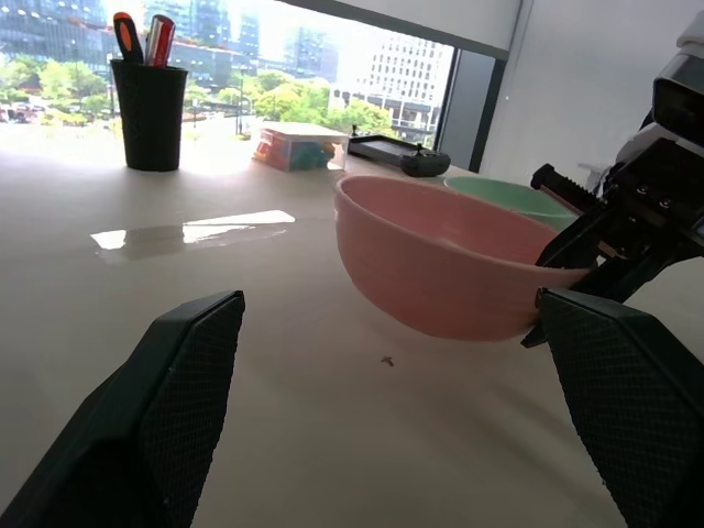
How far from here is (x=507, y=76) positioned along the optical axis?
1277mm

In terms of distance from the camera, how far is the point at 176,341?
0.233 ft

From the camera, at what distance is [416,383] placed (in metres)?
0.213

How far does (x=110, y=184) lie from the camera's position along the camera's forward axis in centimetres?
43.6

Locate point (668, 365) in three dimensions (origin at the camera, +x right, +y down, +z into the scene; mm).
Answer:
(48, 15, 64)

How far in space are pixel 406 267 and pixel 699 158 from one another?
145 millimetres

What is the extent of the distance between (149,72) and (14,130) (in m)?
0.289

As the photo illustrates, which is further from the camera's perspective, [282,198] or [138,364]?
[282,198]

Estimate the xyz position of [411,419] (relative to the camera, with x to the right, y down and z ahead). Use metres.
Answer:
(0.026, 0.068, 0.191)

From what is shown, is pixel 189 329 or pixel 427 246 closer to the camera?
pixel 189 329

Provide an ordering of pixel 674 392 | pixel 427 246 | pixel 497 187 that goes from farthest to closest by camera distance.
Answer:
pixel 497 187, pixel 427 246, pixel 674 392

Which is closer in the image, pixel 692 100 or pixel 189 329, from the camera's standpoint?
pixel 189 329

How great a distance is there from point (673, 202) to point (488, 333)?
0.104 m

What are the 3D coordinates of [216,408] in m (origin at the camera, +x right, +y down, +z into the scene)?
(-0.026, 0.027, 0.083)

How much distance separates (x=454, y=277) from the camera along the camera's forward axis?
0.567 feet

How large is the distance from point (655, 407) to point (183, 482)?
0.074 metres

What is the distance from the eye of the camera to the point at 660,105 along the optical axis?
0.201m

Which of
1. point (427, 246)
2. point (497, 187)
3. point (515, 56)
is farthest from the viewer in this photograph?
point (515, 56)

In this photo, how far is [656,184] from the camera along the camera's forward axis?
0.660 feet

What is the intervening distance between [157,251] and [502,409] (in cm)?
25.2

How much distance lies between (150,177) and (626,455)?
50.4cm

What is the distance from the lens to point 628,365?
70mm

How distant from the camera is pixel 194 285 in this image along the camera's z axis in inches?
10.77
